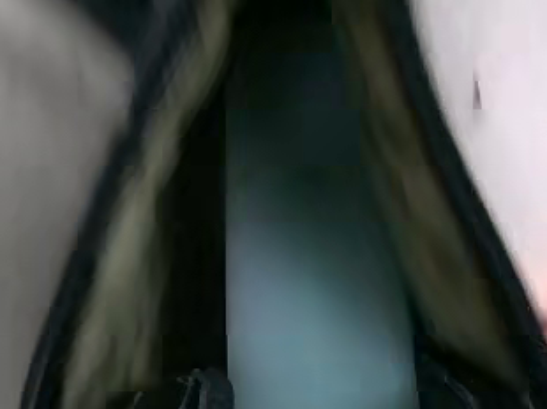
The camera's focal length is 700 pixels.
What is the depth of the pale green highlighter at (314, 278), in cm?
9.3
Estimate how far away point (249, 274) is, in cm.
9.5
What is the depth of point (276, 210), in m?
0.097
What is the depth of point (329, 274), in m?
0.094
